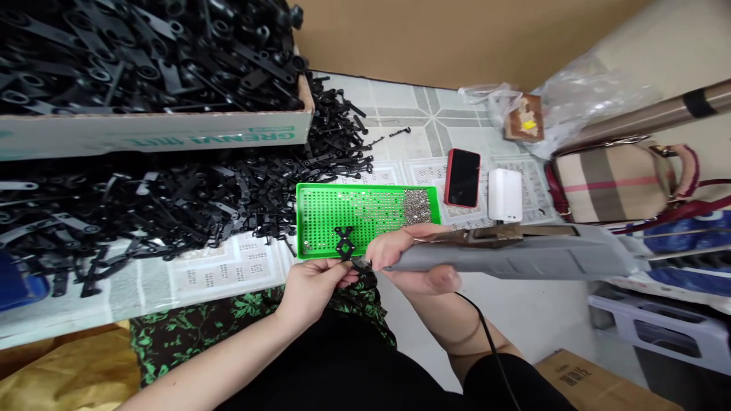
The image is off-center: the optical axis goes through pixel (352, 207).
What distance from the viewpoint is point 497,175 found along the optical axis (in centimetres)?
38.5

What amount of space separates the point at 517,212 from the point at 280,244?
48.1 centimetres

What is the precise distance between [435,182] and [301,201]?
27.4cm

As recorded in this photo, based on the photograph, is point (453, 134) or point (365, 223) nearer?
point (365, 223)

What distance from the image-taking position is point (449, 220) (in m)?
0.366

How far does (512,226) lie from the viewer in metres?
0.110

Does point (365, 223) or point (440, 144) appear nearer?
point (365, 223)

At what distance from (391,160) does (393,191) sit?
8.7 centimetres

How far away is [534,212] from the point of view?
0.435m

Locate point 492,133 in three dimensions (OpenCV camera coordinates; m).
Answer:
(0.339, -0.238, 0.430)

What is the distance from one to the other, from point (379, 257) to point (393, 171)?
0.241m

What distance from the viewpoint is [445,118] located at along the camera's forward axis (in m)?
0.403

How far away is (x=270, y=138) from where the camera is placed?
16.6cm

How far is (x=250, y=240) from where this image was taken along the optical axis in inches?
10.66

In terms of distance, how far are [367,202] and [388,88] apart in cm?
32.8

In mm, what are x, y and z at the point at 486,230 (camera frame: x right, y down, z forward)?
(89, 21, 119)

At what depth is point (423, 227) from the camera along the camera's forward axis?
0.496ft

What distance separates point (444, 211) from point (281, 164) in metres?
0.324

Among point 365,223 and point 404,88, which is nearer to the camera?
point 365,223

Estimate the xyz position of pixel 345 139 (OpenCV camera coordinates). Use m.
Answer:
(-0.013, -0.156, 0.311)

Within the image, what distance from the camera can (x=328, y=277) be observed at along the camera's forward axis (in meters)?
0.220
